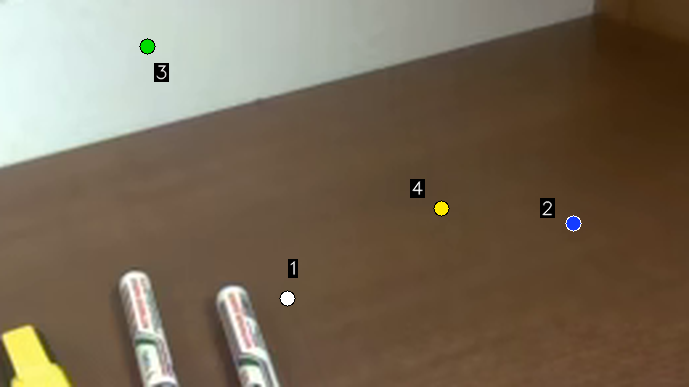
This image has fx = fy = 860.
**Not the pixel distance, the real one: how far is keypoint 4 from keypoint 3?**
9.7 inches.

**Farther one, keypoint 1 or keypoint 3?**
Keypoint 3.

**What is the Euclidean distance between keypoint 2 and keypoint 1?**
6.4 inches.

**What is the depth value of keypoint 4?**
20.1 inches.

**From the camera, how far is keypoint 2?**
19.1 inches.

